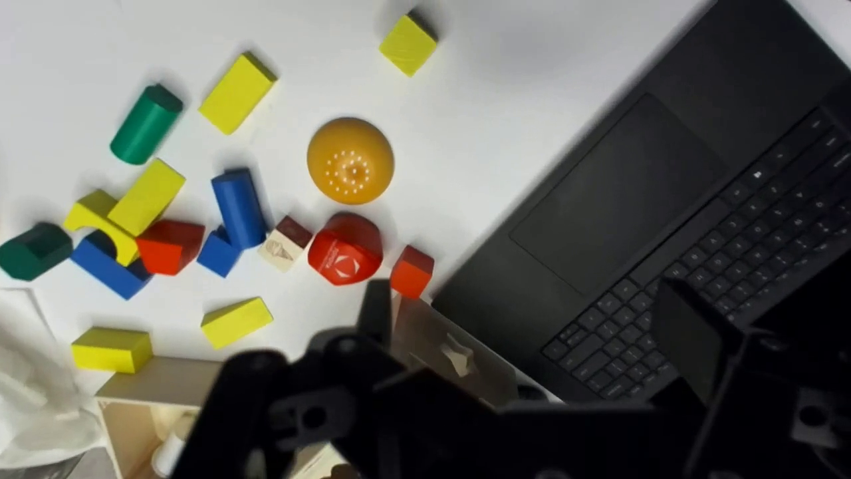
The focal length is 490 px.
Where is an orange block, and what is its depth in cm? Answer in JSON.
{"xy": [169, 240], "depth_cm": 40.0}
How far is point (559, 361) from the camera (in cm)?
46.1
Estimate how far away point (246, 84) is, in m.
0.361
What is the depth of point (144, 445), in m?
0.519
